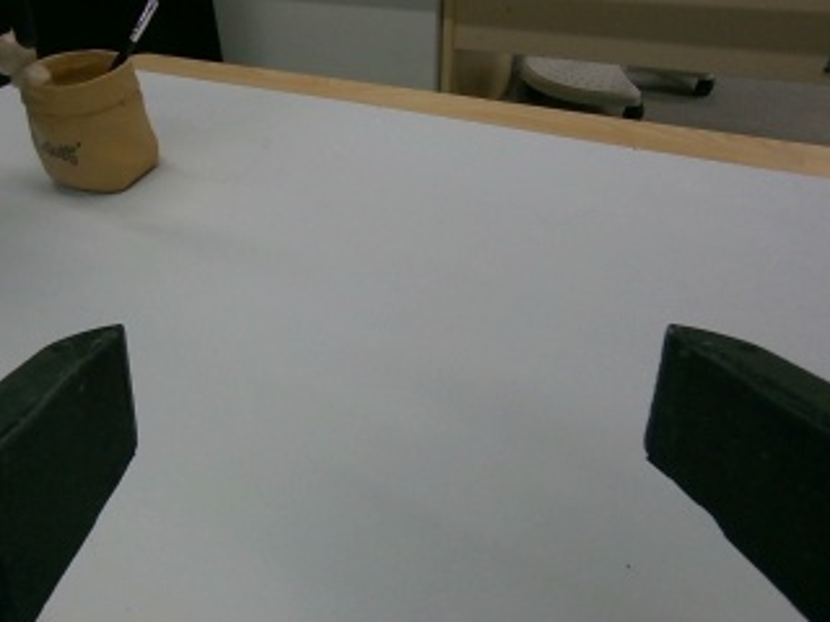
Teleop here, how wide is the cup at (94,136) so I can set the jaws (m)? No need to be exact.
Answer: 0.08
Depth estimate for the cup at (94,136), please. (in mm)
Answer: 369
